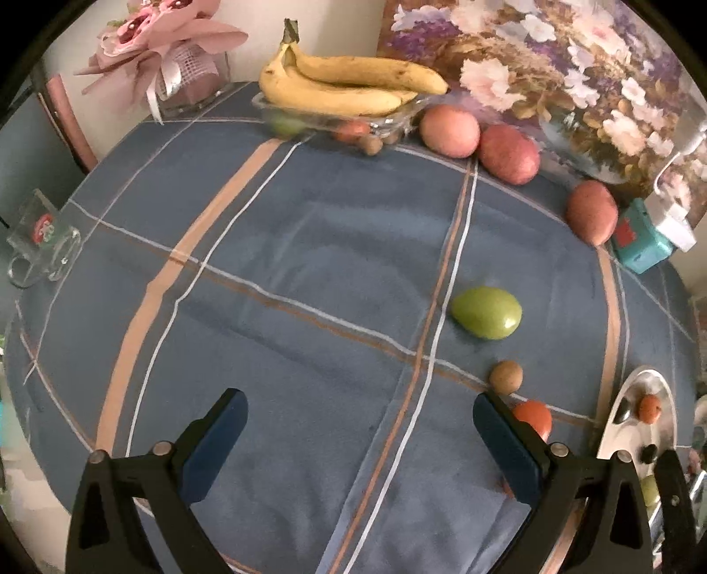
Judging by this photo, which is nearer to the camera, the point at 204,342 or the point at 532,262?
the point at 204,342

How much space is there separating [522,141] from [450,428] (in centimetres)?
30.1

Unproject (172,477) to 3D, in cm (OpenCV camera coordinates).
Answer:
(-5.0, 4.5, 5.0)

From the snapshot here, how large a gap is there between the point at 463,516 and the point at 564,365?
0.151 m

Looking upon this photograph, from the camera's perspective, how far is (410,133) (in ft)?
0.884

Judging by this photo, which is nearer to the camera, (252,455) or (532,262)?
(252,455)

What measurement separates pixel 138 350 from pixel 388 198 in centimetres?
25.9

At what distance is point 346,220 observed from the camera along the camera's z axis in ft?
0.727

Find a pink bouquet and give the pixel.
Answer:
(168, 53)

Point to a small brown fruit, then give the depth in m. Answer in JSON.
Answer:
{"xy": [506, 376], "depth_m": 0.165}

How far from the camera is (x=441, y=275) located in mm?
208

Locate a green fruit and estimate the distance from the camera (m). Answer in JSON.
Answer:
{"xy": [487, 312], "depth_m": 0.170}

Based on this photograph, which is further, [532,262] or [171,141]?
[171,141]

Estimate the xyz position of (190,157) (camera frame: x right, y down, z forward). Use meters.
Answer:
(-0.213, -0.195, 0.258)

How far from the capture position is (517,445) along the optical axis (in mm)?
68

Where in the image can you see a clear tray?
(389, 122)

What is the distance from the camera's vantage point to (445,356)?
184 millimetres

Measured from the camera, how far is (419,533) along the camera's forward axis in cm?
13.6

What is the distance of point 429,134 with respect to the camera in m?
0.251

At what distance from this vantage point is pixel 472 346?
18.8 centimetres

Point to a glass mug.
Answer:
[42,241]

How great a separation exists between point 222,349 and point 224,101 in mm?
434
